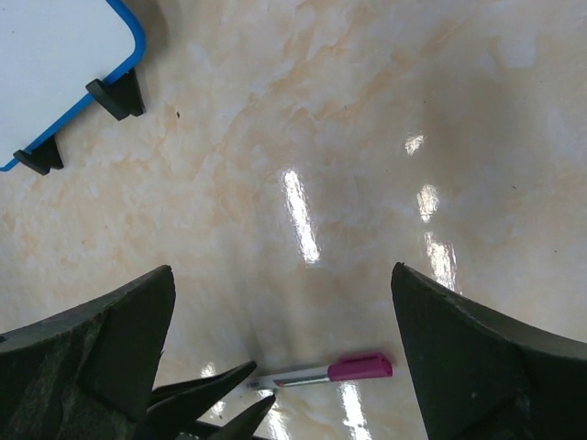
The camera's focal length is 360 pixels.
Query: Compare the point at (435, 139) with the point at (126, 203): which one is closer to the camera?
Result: point at (435, 139)
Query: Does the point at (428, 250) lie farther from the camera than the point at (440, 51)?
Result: Yep.
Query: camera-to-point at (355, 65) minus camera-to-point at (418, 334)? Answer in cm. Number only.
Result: 7.0
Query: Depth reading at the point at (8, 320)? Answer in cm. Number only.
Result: 56.2
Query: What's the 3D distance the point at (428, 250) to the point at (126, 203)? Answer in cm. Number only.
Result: 26.1
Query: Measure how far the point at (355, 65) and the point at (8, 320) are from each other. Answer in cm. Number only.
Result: 65.5
